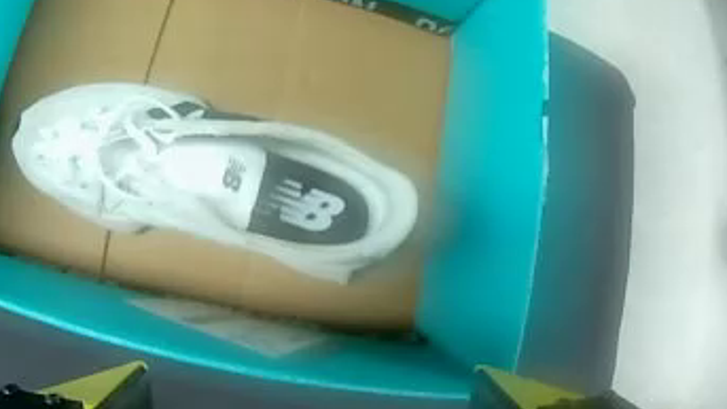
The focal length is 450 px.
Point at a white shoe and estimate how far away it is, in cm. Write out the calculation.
Position in the image: (134, 157)
Opposite edges: (201, 235), (229, 115)
Size in pixels = sqrt((229 - 201)^2 + (235 - 115)^2) = 123 px
Actual size ≈ 7.3 cm
Depth = focal length * actual size / size in pixels = 450 * 7.3 / 123 = 26.7 cm
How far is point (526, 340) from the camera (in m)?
0.38
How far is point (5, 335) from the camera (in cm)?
31.1
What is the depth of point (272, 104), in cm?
35.4
